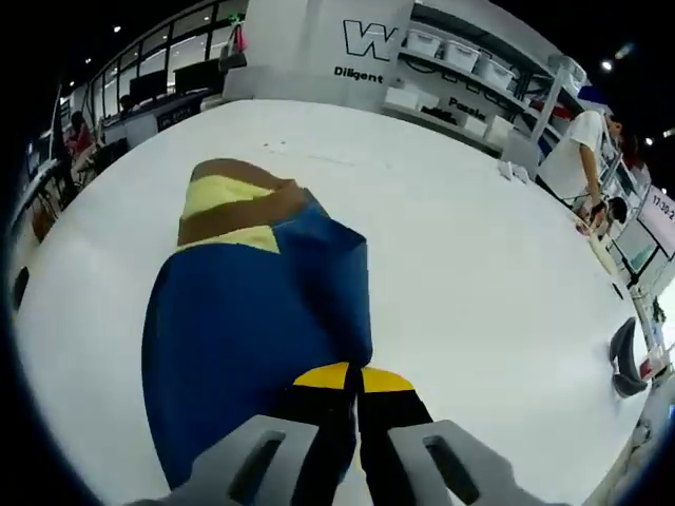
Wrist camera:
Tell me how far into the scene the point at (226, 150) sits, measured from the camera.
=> It's roughly 32.7 cm from the lens.
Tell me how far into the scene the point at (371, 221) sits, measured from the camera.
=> It's roughly 25.0 cm from the lens.
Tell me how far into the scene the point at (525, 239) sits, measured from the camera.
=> It's roughly 32.3 cm from the lens.
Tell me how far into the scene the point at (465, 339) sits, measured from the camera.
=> It's roughly 17.1 cm from the lens.
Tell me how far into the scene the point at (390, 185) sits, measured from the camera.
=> It's roughly 32.0 cm from the lens.
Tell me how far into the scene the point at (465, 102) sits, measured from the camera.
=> It's roughly 176.5 cm from the lens.
